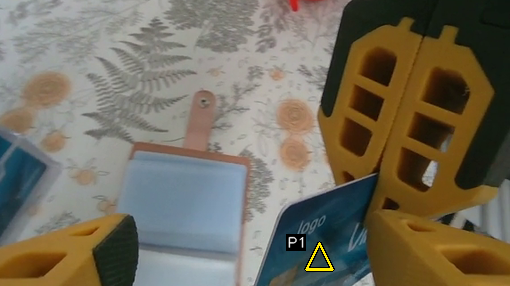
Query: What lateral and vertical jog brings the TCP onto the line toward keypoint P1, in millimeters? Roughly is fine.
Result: 20 millimeters right; 12 millimeters down
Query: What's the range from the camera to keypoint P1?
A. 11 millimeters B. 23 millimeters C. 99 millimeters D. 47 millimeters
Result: C
